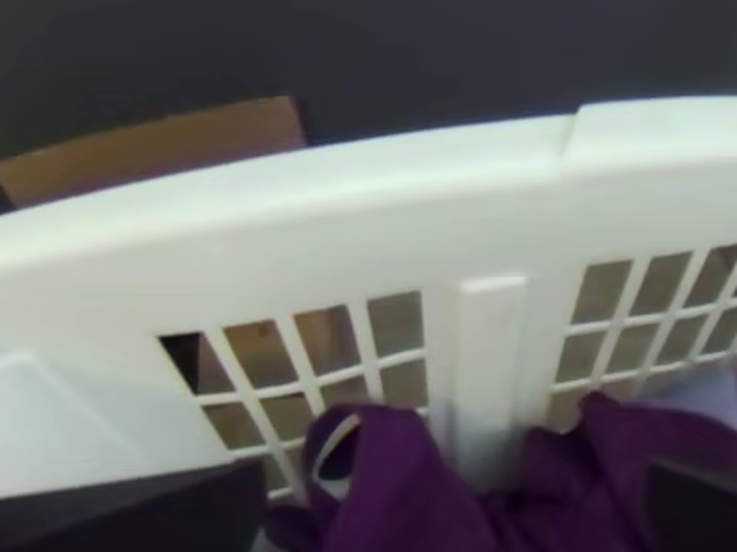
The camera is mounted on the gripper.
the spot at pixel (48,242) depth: 153 millimetres
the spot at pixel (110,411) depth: 202 millimetres
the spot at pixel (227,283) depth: 167 millimetres
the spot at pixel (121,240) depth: 152 millimetres
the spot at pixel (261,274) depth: 166 millimetres
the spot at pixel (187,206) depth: 153 millimetres
